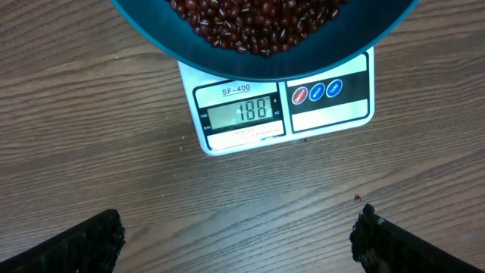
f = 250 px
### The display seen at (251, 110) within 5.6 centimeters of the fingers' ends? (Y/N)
N.

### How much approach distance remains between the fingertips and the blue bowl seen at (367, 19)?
7.8 centimeters.

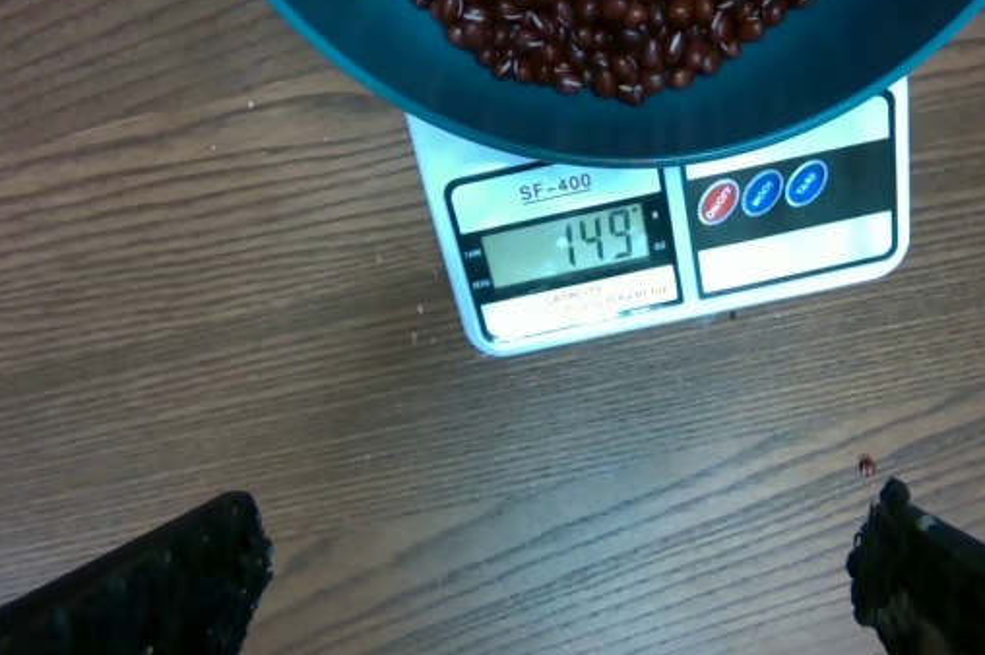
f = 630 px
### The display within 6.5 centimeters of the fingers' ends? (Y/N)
N.

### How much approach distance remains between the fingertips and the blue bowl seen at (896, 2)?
7.7 centimeters.

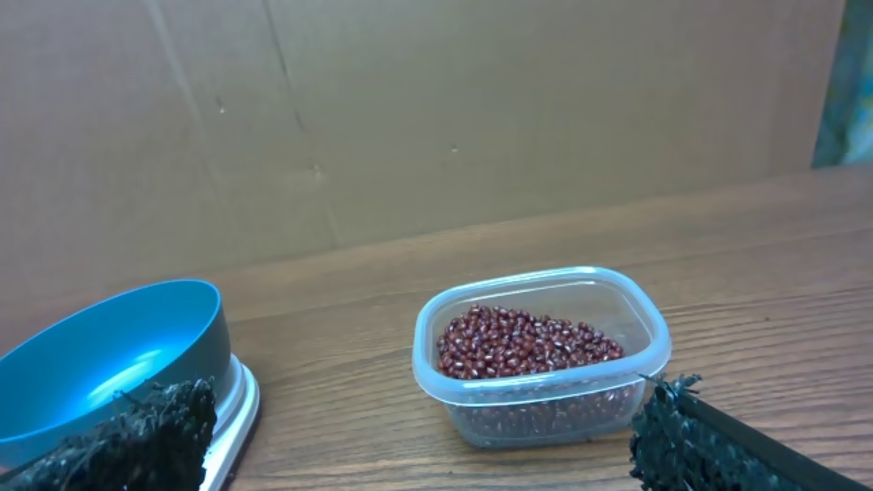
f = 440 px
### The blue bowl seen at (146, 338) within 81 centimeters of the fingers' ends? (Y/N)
Y.

